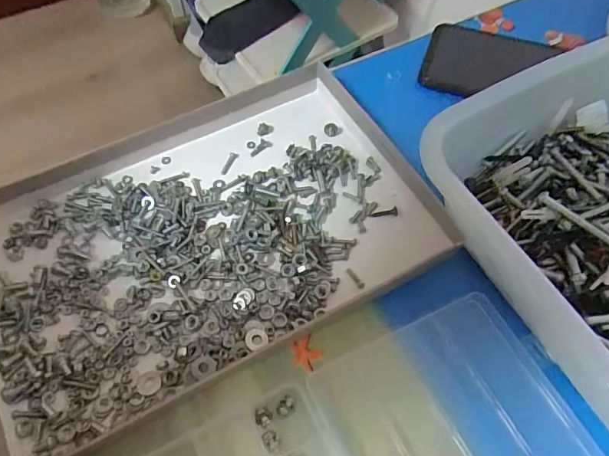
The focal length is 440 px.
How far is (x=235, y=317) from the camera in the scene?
0.28 meters

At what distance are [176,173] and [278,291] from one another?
0.12m

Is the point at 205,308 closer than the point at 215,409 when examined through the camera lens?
No

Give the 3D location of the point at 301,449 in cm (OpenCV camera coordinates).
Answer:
(-0.2, 12.7, 24.8)

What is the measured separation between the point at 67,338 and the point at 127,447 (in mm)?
79

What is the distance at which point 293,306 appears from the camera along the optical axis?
284 mm

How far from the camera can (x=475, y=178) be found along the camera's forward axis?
326 mm

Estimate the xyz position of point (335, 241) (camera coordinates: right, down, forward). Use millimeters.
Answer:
(21, 10, 308)

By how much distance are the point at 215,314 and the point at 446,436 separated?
15.8cm

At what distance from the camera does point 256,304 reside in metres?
0.29

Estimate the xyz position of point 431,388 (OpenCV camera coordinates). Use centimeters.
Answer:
(7.8, 9.9, 27.3)

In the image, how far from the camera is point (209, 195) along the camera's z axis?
32.7cm

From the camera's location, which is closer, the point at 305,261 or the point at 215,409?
the point at 215,409

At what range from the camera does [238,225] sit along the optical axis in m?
0.31

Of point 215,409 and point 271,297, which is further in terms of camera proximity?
point 271,297

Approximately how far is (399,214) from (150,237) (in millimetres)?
178

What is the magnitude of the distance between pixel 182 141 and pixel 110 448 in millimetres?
222

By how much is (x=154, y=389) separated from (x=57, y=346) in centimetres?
6.9

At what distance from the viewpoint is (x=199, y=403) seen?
0.26m

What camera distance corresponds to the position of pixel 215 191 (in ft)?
1.08

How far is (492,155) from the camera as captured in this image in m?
0.32
